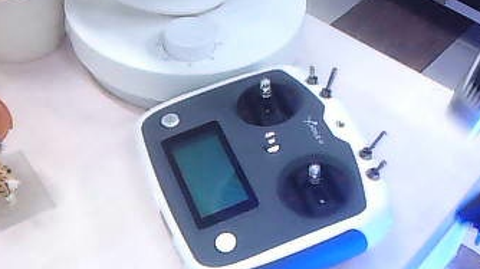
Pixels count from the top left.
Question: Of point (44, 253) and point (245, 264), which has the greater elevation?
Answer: Point (245, 264)

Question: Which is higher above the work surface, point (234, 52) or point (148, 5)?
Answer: Point (148, 5)

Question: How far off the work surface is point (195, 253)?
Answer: 1.7 inches

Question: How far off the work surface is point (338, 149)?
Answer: 2.4 inches

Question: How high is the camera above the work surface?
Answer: 15.3 inches

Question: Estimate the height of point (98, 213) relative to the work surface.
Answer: 0.0 inches

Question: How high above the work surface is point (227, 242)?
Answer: 1.8 inches

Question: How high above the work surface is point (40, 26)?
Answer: 1.3 inches

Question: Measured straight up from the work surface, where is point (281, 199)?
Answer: 2.1 inches

